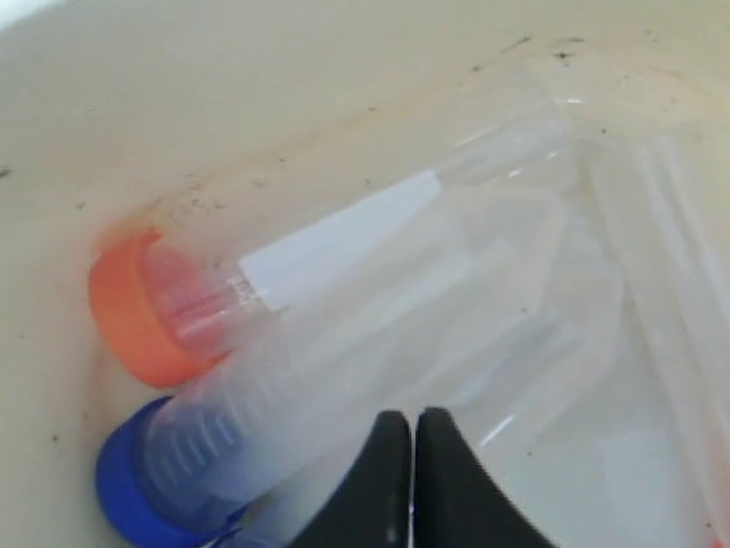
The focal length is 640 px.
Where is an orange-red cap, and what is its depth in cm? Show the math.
Position in the image: (140, 340)
Opposite edges: (114, 246), (172, 384)
Size in pixels = sqrt((172 - 114)**2 + (384 - 246)**2) = 150 px
Physical size ~ 3.2 cm
Distance from the camera = focal length * physical size / size in pixels = 640 * 3.2 / 150 = 13.7 cm
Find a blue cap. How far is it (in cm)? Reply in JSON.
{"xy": [123, 501], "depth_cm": 13.6}
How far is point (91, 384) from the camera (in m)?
0.144
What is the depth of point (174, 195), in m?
0.141
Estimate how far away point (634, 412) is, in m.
0.139
